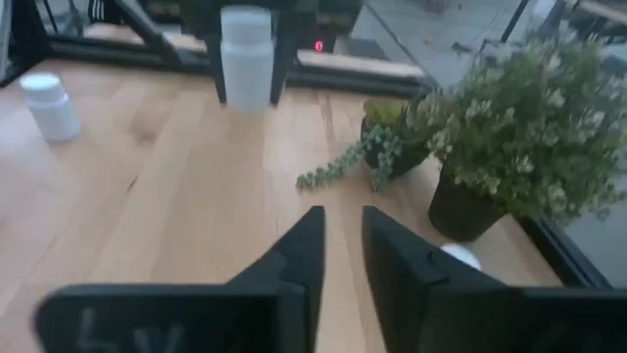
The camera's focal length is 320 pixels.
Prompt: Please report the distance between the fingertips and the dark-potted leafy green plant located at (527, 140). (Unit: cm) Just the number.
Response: 20.9

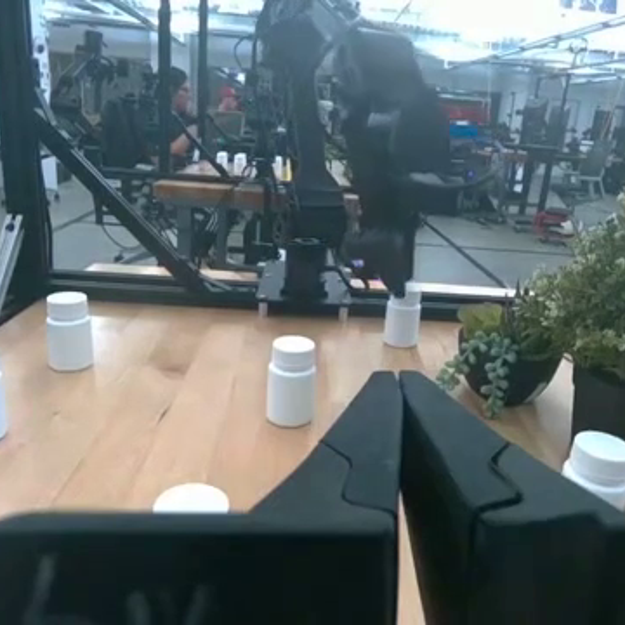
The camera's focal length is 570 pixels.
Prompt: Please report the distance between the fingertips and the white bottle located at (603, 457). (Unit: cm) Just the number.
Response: 28.8

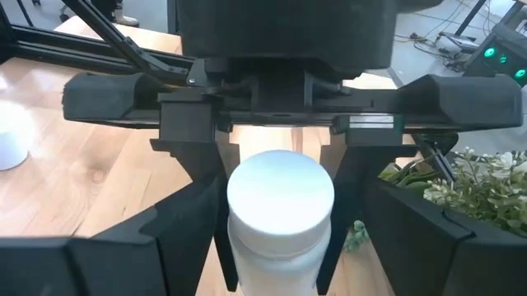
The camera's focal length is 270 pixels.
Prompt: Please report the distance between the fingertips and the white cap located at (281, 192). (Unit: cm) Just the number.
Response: 2.7

